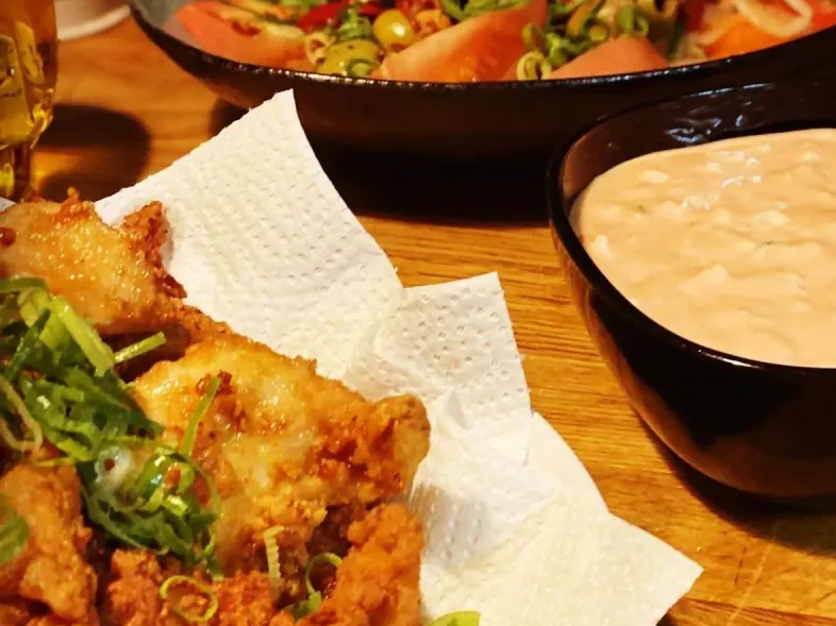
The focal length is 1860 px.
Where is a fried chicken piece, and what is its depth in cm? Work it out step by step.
Pixel: (284, 445)
Edge pixels: (135, 382), (397, 494)
Span in pixels = sqrt((397 - 135)^2 + (494 - 382)^2) = 285 px
Physical span ≈ 6.4 cm
Distance = focal length * physical span / span in pixels = 1860 * 6.4 / 285 = 41.8 cm
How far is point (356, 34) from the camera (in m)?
0.618
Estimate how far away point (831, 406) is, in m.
0.432
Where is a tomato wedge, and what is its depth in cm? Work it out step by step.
Pixel: (468, 47)
Edge pixels: (377, 77), (545, 19)
Span in pixels = sqrt((545 - 377)^2 + (77 - 19)^2) = 178 px
Physical span ≈ 5.6 cm
Distance = focal length * physical span / span in pixels = 1860 * 5.6 / 178 = 58.5 cm
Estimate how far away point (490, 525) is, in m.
0.427
